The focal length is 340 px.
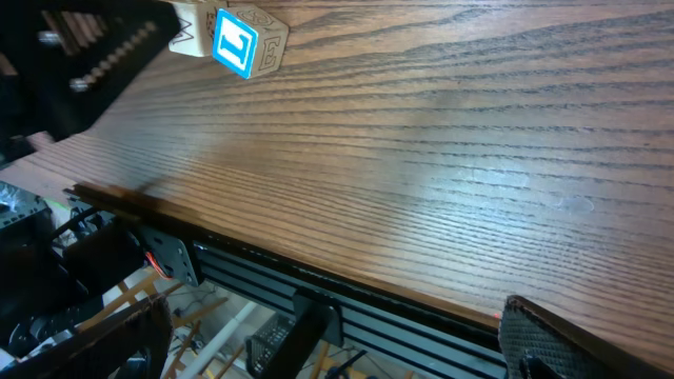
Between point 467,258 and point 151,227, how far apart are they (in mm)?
324

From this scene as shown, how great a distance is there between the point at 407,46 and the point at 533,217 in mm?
119

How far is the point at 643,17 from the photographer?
135 millimetres

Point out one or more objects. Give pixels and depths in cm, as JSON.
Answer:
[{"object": "blue block", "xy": [237, 42], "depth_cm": 19.7}]

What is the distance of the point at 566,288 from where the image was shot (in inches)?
8.06

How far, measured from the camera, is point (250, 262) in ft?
1.073

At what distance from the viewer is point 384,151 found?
220mm

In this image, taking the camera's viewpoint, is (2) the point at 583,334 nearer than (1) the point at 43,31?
Yes

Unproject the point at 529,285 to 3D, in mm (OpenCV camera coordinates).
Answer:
(124, 62, 216)

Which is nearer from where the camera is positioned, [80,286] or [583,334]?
[583,334]

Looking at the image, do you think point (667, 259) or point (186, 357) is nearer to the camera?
point (667, 259)

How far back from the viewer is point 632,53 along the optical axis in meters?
0.141

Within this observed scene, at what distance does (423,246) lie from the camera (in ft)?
0.791

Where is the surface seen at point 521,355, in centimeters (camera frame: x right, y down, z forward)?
(4.7, 4.2, 8.4)

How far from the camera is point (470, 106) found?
182 mm

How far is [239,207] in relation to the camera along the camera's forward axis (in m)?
0.323

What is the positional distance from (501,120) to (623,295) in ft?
0.401

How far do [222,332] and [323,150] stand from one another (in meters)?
2.267
